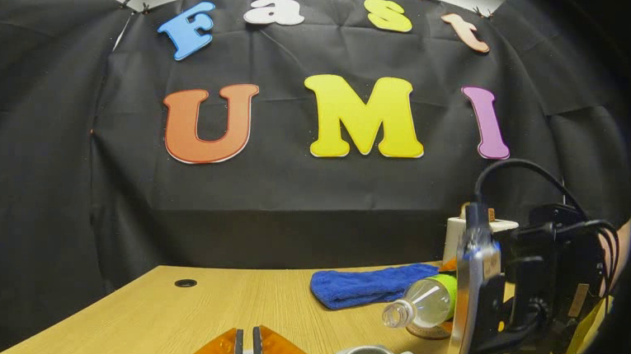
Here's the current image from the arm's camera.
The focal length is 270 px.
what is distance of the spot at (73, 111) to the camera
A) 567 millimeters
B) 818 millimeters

A) 567 millimeters

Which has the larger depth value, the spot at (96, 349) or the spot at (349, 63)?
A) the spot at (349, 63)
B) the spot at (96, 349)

A) the spot at (349, 63)

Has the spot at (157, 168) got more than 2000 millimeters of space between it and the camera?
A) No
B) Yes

A) No

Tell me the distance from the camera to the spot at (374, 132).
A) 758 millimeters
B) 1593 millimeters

A) 758 millimeters

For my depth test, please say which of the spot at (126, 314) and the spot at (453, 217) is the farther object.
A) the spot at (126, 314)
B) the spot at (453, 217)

B) the spot at (453, 217)

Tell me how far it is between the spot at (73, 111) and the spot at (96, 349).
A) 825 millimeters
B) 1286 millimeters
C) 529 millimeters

A) 825 millimeters

